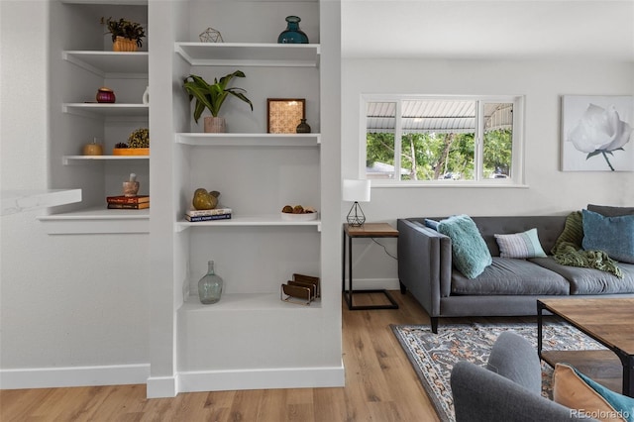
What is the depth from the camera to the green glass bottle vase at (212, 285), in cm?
255.7
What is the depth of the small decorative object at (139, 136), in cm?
260.7
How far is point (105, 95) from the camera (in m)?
2.545
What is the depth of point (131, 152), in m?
2.553
